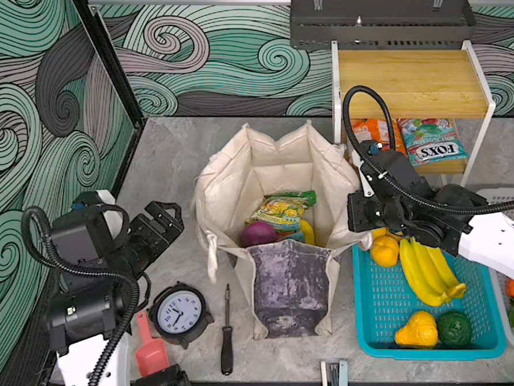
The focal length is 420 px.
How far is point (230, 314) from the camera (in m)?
0.875
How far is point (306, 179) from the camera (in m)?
0.977
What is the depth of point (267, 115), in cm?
126.5
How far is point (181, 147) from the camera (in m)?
1.169
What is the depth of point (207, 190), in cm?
78.5
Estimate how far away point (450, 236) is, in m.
0.527
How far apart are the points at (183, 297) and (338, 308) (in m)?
0.320
